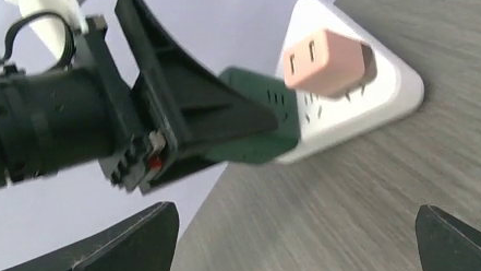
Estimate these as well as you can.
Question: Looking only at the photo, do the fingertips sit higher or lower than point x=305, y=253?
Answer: In the photo, the fingertips appear higher than point x=305, y=253.

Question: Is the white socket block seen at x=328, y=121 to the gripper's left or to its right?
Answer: It's right for the white socket block seen at x=328, y=121.

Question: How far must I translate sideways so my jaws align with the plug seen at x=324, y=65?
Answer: Something like 1.5 cm to the right.

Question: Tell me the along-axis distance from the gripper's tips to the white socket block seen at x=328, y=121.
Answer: Estimated 13.0 cm.

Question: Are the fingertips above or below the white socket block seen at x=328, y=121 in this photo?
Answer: The fingertips appear below the white socket block seen at x=328, y=121 in the photo.

